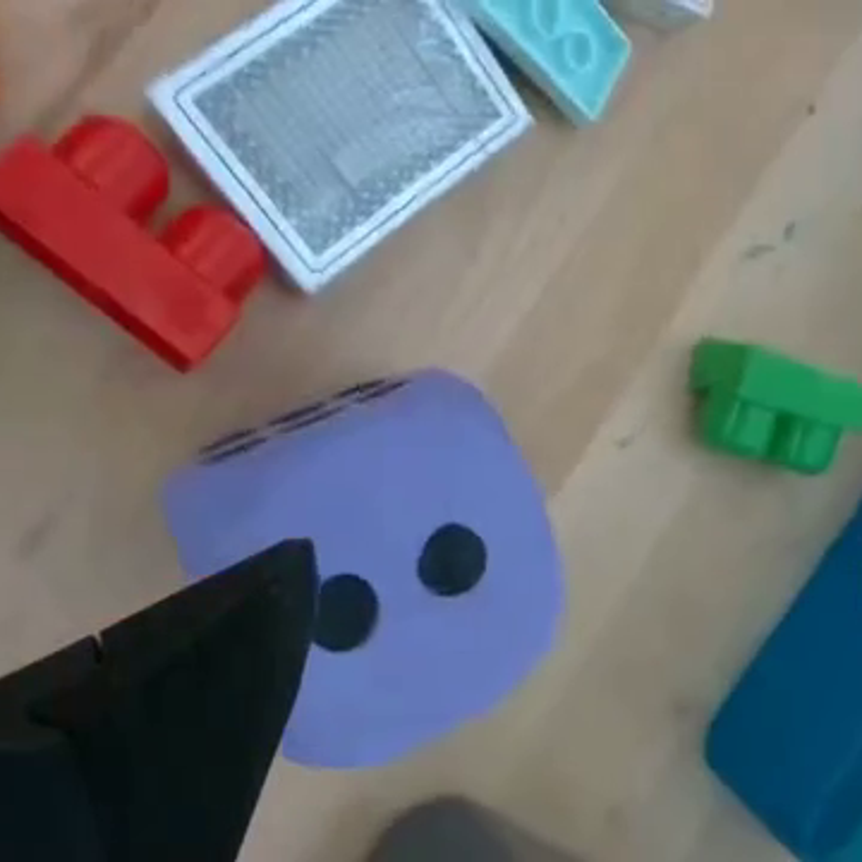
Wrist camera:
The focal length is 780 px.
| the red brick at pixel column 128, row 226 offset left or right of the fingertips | 106 millimetres to the left |
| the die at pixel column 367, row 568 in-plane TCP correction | 44 millimetres to the left / 32 millimetres down |
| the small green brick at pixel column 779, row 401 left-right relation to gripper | right |
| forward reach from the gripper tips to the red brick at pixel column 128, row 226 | 97 millimetres |
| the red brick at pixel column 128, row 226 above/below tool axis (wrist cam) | 37 millimetres up |
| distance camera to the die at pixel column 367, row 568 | 170 millimetres |
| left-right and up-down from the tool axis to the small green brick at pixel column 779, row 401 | 82 millimetres to the right / 30 millimetres down |
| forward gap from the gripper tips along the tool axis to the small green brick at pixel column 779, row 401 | 166 millimetres |
